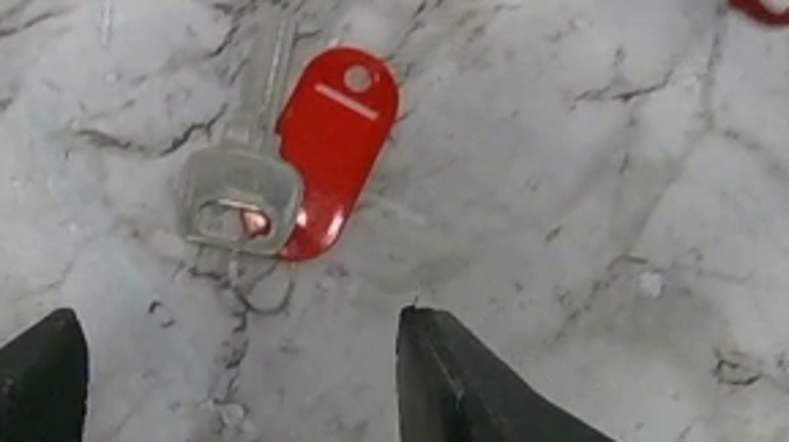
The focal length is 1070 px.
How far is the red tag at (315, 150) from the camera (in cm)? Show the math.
Real size: about 2.1 cm
Endpoints: (278, 133), (370, 176)
Size in pixels = sqrt((370 - 278)^2 + (176 - 133)^2) = 102 px
Distance from the camera = focal length * real size / size in pixels = 1070 * 2.1 / 102 = 22.0 cm
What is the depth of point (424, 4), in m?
0.239
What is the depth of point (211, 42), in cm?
22.3
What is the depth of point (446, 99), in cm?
23.7
